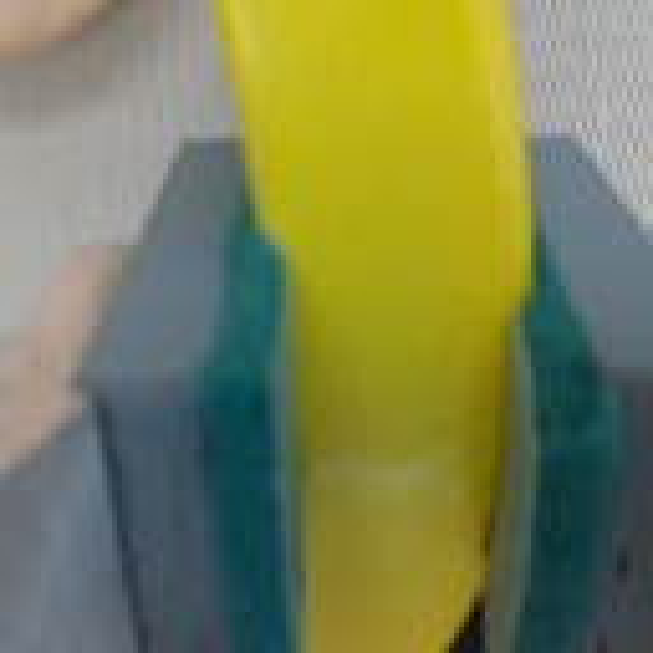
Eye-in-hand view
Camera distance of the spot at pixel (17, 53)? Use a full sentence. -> The spot at pixel (17, 53) sits 168 mm from the camera.
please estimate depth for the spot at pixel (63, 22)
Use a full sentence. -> The spot at pixel (63, 22) lies at roughly 161 mm from the camera.
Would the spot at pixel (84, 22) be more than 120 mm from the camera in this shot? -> yes
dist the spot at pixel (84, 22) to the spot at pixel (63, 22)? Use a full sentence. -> The straight-line distance between the spot at pixel (84, 22) and the spot at pixel (63, 22) is 5 mm.
